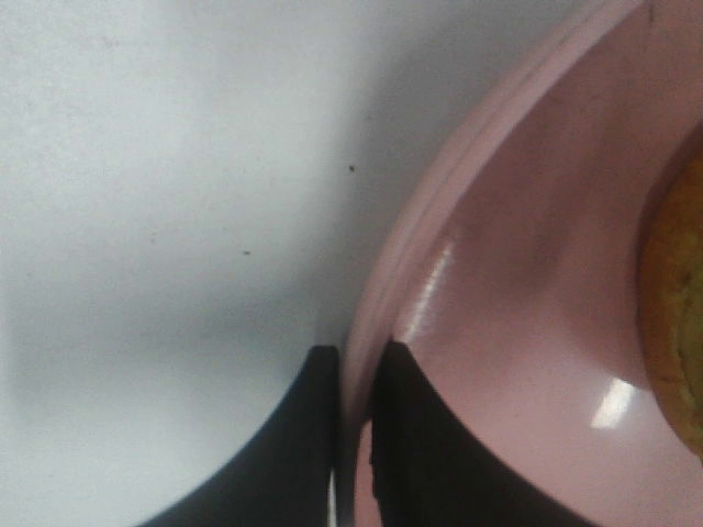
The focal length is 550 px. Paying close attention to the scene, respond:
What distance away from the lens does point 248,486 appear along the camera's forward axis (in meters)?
0.07

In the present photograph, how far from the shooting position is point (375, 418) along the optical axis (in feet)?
0.34

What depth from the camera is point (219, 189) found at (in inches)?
4.21

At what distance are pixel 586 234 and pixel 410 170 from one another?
43 millimetres

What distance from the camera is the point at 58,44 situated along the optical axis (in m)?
0.09

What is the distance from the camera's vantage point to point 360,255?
0.12 meters

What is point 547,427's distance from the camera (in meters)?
0.14

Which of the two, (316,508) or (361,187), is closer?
(316,508)

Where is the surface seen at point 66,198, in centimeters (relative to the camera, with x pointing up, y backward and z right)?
(0.8, -10.2, -5.2)

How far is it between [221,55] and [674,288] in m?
0.10

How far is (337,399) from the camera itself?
10.6 centimetres

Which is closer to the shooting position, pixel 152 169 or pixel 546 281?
pixel 152 169

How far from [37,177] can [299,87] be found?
5.0 cm

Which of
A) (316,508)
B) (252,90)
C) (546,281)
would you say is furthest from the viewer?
(546,281)

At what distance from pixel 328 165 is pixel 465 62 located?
34mm

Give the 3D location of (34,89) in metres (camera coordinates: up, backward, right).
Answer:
(0.026, -0.095, -0.054)

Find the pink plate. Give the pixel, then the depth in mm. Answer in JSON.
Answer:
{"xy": [516, 253], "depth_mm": 121}

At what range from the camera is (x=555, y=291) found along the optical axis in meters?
0.13

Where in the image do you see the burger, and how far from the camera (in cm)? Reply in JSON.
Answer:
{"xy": [680, 318], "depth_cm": 11.6}
